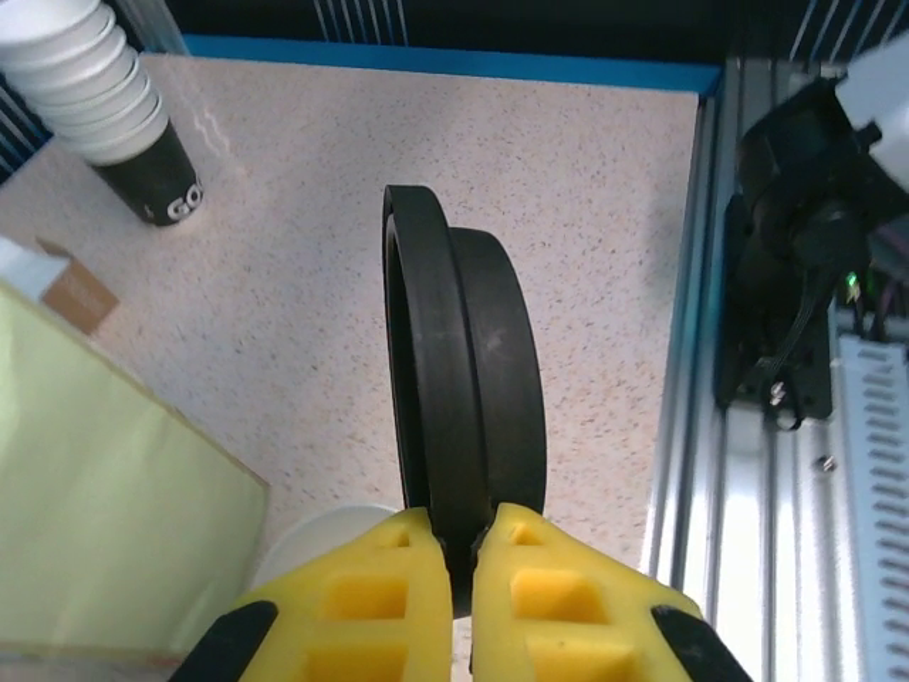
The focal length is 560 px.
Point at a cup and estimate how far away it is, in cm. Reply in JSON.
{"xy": [310, 539], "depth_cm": 24.5}
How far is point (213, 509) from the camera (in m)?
0.30
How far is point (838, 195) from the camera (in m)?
0.28
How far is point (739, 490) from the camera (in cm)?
33.8
